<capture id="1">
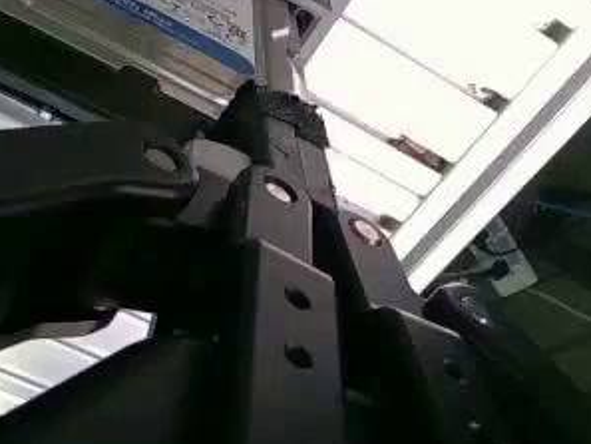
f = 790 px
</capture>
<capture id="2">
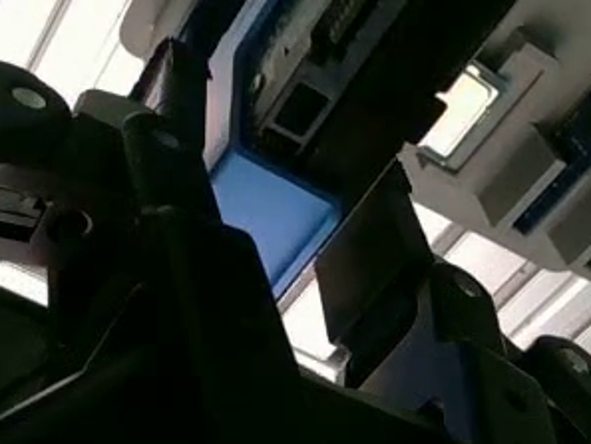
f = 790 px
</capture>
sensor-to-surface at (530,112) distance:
29.4 cm
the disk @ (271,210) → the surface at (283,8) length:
3.7 cm
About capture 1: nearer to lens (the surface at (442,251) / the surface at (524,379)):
the surface at (524,379)
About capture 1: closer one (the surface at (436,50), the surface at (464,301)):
the surface at (464,301)
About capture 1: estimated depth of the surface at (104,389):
7.7 cm
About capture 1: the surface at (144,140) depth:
11.4 cm
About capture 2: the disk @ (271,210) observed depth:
12.5 cm
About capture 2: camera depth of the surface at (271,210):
12.5 cm
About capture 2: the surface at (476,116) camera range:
28.1 cm
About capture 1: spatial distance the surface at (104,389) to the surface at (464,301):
6.4 cm
